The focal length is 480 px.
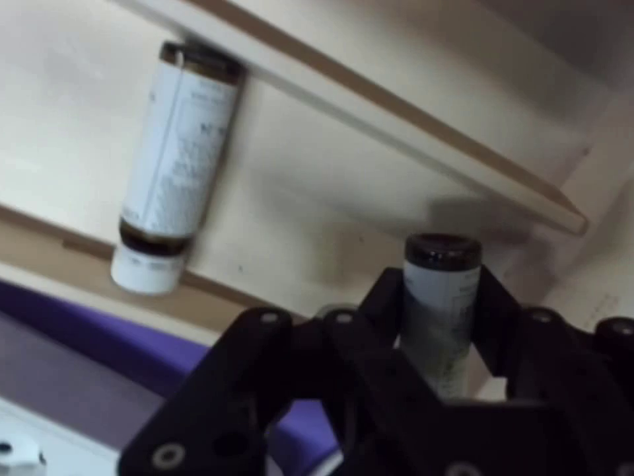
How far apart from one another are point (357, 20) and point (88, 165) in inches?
3.95

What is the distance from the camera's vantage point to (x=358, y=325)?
0.398 feet

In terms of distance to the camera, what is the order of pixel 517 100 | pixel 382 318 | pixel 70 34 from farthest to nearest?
1. pixel 517 100
2. pixel 70 34
3. pixel 382 318

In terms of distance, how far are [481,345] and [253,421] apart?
8.7 cm

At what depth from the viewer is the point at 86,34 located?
151 mm

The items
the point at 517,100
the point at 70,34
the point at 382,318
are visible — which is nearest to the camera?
the point at 382,318

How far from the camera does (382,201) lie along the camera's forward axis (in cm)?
18.1

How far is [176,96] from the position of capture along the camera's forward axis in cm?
14.3

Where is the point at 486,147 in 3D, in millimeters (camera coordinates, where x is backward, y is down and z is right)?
(-179, -34, 64)

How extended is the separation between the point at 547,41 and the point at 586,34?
1.5 centimetres

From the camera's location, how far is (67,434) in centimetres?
15.6

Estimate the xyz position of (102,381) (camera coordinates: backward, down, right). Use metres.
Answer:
(-0.179, 0.052, -0.077)

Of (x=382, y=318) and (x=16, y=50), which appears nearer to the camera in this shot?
(x=382, y=318)

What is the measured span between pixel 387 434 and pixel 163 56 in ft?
0.386

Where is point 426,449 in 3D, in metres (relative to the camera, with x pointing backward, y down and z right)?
(-0.073, 0.032, 0.017)

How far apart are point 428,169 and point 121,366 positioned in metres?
0.140

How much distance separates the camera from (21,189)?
16.5 cm

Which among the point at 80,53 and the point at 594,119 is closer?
the point at 80,53

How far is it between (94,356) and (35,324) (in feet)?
0.076

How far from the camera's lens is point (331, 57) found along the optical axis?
162 millimetres

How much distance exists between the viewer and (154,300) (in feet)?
0.536

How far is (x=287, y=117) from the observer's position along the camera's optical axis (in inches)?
6.55
